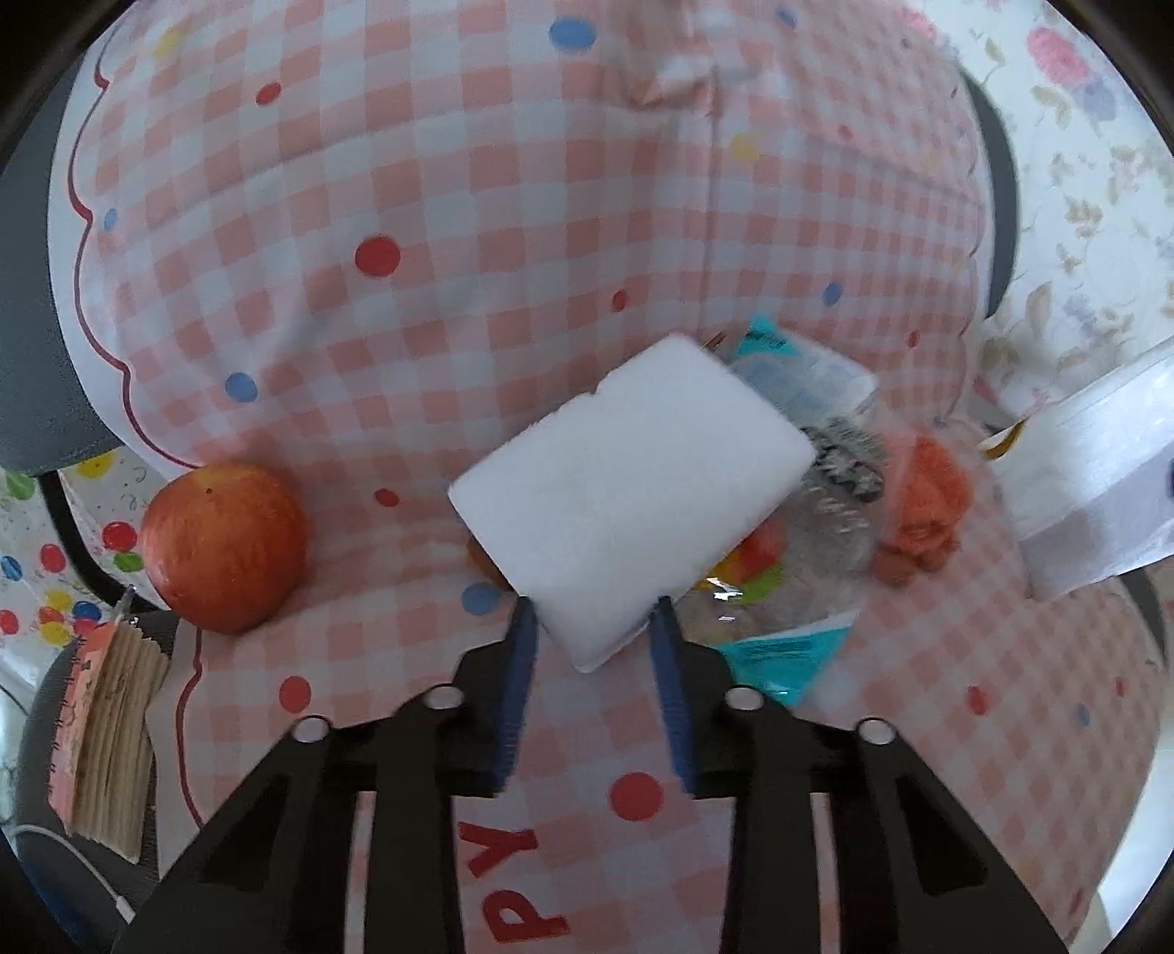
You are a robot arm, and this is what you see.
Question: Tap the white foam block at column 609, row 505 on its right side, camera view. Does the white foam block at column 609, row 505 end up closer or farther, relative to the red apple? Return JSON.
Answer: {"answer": "closer"}

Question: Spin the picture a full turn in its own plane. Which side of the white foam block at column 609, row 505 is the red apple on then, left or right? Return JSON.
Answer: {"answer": "left"}

